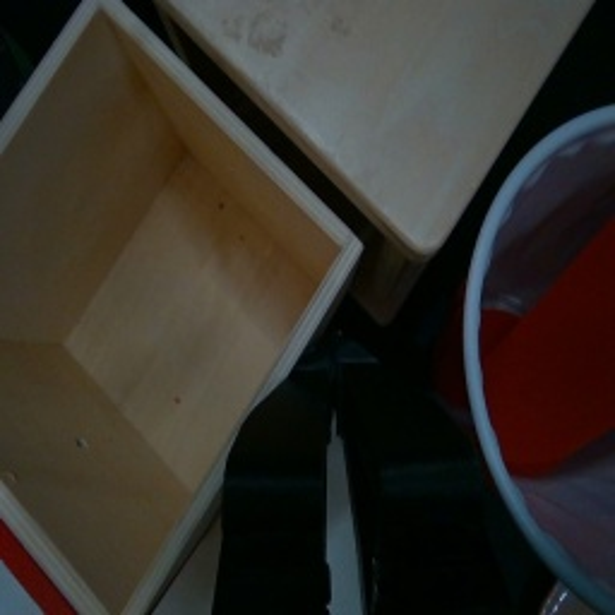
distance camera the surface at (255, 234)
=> It's roughly 8.2 in from the lens.
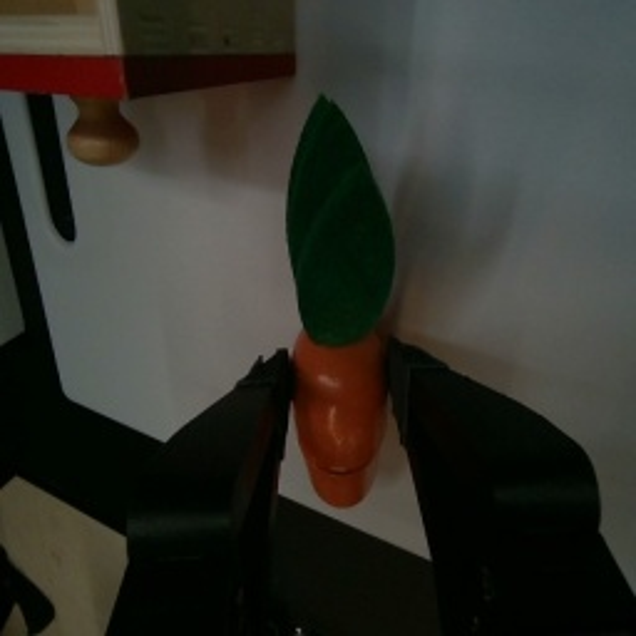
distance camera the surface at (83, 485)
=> It's roughly 12.6 in from the lens.
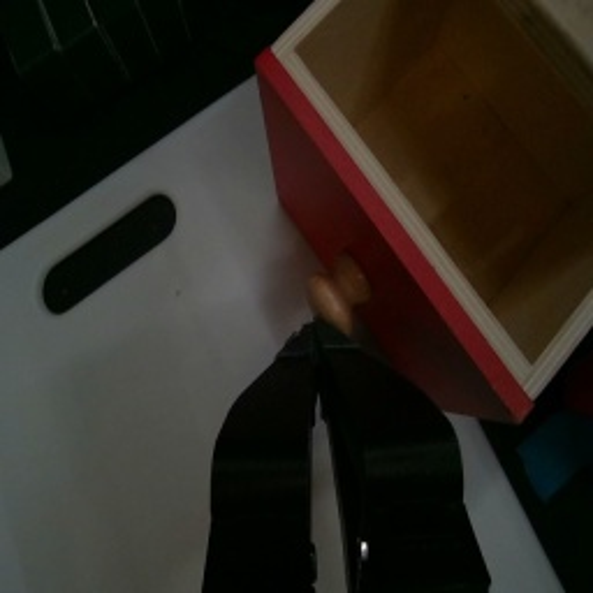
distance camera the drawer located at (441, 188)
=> It's roughly 7.2 in from the lens.
